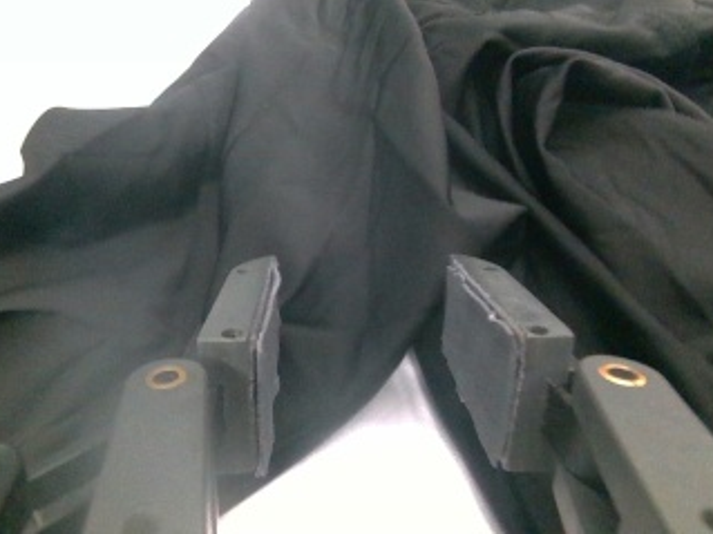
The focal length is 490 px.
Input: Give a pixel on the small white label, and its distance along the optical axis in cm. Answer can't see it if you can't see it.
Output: can't see it
Input: how much further is the spot at pixel (182, 191) than the spot at pixel (419, 389) from the cam
Measure in cm. A rough figure will do. Digits only.
Output: 4
Input: Give the pixel coordinates of a dark cloth. Answer can't see it if you can't see it.
Output: (519, 132)
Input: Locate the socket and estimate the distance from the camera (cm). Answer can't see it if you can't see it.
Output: can't see it
